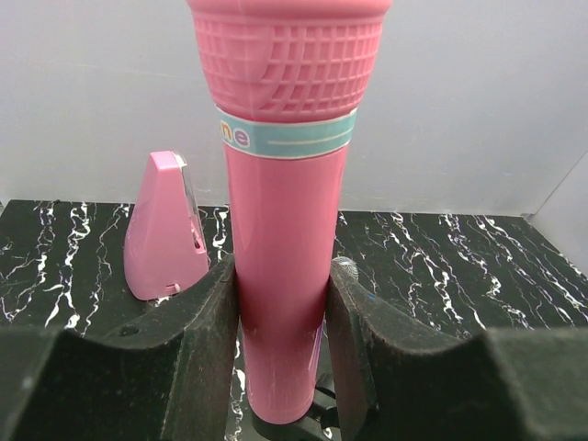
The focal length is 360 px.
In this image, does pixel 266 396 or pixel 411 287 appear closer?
pixel 266 396

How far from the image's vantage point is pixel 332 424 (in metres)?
0.17

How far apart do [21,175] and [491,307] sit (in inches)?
32.13

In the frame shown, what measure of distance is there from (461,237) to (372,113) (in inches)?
13.56

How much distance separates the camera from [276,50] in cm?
7.2

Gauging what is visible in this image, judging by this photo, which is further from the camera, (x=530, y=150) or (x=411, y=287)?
(x=530, y=150)

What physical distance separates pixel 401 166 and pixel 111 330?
1.925 ft

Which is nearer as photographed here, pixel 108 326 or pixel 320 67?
pixel 320 67

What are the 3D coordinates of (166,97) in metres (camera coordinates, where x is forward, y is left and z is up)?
(0.541, 0.182, 0.190)

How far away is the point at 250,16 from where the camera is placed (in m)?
0.07

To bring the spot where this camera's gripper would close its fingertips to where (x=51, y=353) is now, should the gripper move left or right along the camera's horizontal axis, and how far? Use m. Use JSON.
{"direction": "left", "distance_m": 0.020}

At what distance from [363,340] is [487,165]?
831 millimetres

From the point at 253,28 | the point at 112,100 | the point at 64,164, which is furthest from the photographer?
the point at 64,164

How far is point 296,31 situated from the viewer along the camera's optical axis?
70 millimetres

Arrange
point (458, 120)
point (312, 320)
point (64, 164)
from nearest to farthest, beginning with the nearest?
point (312, 320)
point (64, 164)
point (458, 120)

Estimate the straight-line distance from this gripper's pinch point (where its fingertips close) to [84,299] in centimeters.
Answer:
43.5

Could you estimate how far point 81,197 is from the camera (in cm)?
61.8

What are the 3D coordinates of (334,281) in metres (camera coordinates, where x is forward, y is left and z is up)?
(0.115, -0.015, -0.018)

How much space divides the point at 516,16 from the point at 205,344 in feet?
2.38

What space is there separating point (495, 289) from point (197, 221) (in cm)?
55.2

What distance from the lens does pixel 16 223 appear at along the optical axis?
0.55m

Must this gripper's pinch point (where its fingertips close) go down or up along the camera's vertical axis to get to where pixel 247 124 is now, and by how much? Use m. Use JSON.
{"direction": "up", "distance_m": 0.042}

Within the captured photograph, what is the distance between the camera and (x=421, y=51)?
57.9cm

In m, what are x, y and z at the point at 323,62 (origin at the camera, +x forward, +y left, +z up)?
(0.074, -0.008, 0.033)

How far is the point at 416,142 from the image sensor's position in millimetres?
696

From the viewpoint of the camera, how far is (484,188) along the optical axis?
82.1 centimetres

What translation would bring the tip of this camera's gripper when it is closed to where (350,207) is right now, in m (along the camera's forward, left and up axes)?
(0.620, -0.137, 0.053)
